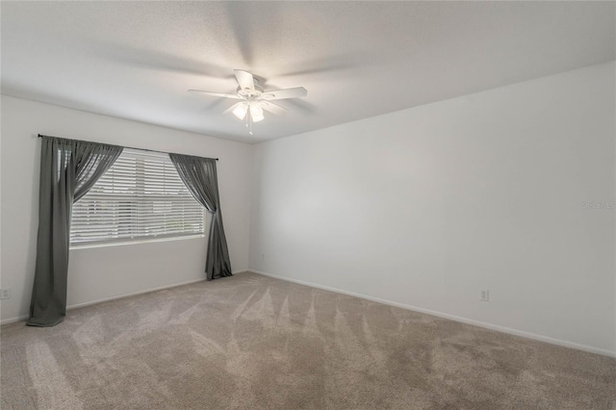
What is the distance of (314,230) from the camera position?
473 cm

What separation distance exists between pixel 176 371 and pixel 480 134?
369 centimetres

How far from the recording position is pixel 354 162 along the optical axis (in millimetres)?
4230

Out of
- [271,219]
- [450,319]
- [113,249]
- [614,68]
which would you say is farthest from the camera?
[271,219]

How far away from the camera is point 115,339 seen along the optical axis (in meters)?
2.85

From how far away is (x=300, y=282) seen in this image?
191 inches

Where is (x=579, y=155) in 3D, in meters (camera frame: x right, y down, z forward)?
(2.47, -0.45, 2.65)

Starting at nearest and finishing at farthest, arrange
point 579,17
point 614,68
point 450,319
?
point 579,17
point 614,68
point 450,319

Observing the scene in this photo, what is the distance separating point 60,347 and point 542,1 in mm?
4575

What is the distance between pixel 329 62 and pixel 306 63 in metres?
0.20

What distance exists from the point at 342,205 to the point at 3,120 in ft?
13.6

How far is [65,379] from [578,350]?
4299 millimetres

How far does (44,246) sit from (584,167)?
563 cm

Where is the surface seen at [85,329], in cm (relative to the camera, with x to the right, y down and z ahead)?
(-235, 131, 307)

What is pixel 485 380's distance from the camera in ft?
7.26

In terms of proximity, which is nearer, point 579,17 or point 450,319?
point 579,17

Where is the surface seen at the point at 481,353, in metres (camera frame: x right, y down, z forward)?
(1.55, 1.33, 2.59)

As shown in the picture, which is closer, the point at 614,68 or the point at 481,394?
the point at 481,394

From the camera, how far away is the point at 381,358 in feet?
8.23

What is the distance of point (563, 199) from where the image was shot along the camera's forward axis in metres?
2.72

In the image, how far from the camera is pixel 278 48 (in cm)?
224

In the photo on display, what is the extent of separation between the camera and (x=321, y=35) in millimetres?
2068
